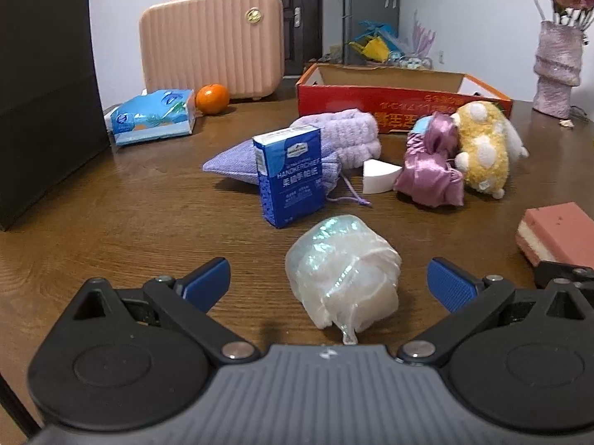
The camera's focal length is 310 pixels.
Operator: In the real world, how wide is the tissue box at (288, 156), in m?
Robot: About 0.053m.
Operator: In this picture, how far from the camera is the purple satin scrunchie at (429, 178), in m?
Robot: About 0.258m.
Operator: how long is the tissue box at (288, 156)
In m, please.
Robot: It measures roughly 0.076m.
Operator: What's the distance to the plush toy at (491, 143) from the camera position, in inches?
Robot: Its depth is about 10.9in.
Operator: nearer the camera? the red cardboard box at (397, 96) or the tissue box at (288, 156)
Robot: The tissue box is in front.
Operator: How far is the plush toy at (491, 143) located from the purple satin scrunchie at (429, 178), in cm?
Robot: About 8.5cm, straight-line.
